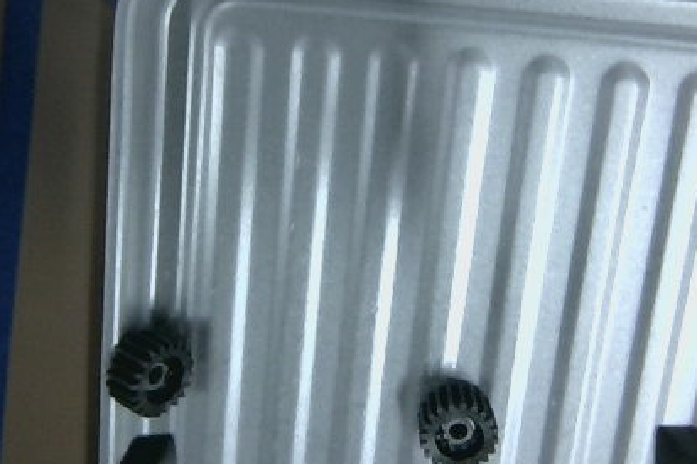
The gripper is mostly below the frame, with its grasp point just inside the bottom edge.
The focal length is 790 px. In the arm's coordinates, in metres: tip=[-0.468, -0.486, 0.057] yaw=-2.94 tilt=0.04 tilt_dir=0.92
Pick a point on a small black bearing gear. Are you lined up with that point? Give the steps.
Small black bearing gear: at (456, 419)
Going straight down, the gripper lands at: (402, 338)
Offset right in the picture ≈ 0.014 m
Offset up in the picture ≈ -0.021 m
Picture right, in the arm's axes = (cos(yaw), sin(yaw)) = (cos(-2.94), sin(-2.94)) = (-0.980, -0.200)
Picture up, in the arm's axes = (-sin(yaw), cos(yaw)) = (0.200, -0.980)
Move = offset right × picture right + offset up × picture up = 0.014 × (-0.980, -0.200) + (-0.021) × (0.200, -0.980) = (-0.018, 0.018) m
Target = tip + move = (-0.468, -0.486) + (-0.018, 0.018) = (-0.486, -0.468) m
Length of the move = √((-0.018)² + 0.018²) = 0.025 m
Lined up (within 0.02 m)? 0.025 ≥ 0.02, so no
